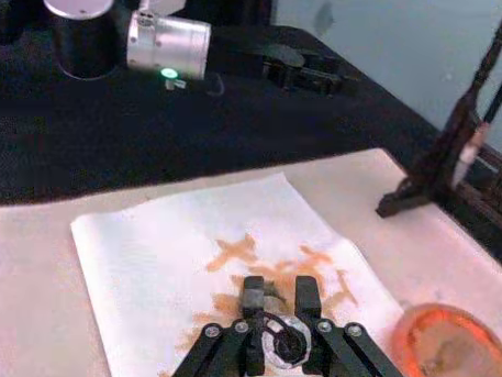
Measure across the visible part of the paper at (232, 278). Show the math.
Actual size ~ 22.6 cm
Edges: (96, 317), (353, 244)
Size in pixels = sqrt((353 - 96)**2 + (317 - 244)**2) = 267 px
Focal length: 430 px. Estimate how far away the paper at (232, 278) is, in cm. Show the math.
Depth = focal length * actual size / size in pixels = 430 * 22.6 / 267 = 36.4 cm
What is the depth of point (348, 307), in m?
0.36
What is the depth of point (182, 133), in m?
0.55
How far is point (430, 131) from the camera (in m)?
0.64
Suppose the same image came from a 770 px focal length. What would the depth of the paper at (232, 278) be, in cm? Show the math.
Depth = focal length * actual size / size in pixels = 770 * 22.6 / 267 = 65.2 cm
